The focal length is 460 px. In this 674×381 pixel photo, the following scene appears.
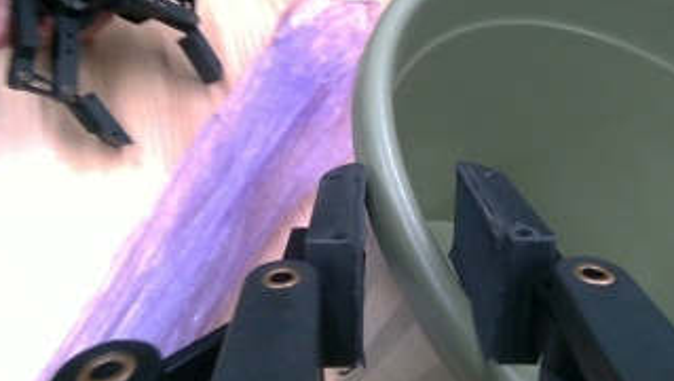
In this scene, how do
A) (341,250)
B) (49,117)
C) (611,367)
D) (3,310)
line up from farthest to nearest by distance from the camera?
(49,117), (3,310), (341,250), (611,367)

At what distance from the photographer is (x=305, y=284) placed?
0.223 ft

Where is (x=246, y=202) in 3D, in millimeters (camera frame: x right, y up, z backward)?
(-60, -7, -313)

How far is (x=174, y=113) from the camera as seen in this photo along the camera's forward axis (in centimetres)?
34.9

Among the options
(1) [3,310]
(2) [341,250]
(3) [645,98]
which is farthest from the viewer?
(1) [3,310]

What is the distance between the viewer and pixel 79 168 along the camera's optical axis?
1.011ft

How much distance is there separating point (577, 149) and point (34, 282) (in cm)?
30.3

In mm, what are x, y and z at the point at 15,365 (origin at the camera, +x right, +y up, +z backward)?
(-159, -86, -244)

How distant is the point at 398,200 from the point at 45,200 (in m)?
0.271

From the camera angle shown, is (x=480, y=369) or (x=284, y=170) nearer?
(x=480, y=369)

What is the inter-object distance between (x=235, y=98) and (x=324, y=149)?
0.083 meters

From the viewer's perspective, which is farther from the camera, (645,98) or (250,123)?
(250,123)

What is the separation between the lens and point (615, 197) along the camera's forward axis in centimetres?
23.2

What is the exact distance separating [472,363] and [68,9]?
30.3 cm

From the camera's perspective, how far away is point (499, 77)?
216mm

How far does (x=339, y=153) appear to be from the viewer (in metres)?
0.350

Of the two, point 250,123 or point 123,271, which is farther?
point 250,123

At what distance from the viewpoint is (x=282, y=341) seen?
0.189 ft

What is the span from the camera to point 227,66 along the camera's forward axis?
0.383 m

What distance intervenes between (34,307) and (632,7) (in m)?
0.335

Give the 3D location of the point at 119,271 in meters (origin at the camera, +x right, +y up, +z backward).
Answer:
(-0.126, -0.047, -0.278)

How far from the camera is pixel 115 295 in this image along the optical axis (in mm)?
270

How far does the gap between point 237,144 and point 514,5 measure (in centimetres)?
21.6
